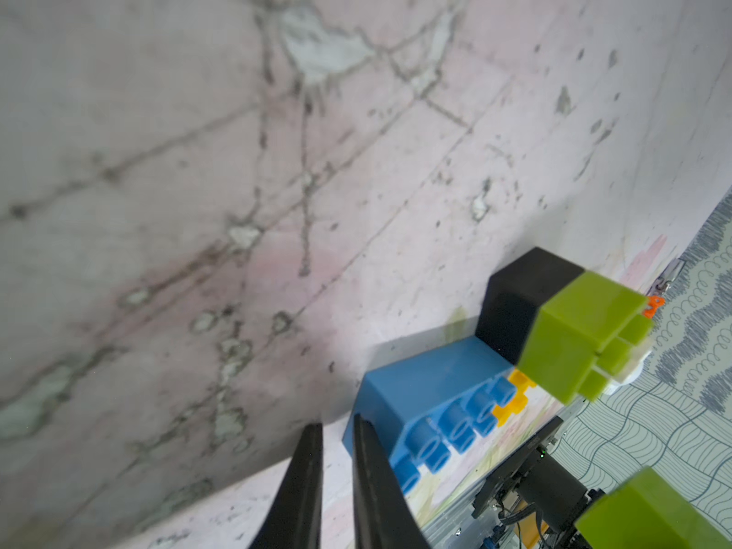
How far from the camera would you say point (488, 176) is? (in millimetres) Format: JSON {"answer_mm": 89}
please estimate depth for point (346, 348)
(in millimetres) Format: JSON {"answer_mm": 86}
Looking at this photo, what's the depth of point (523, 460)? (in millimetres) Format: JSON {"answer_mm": 401}
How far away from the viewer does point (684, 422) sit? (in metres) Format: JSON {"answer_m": 0.561}
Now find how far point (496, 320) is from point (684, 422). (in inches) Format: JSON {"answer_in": 26.5}
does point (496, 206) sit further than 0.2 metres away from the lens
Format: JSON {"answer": false}
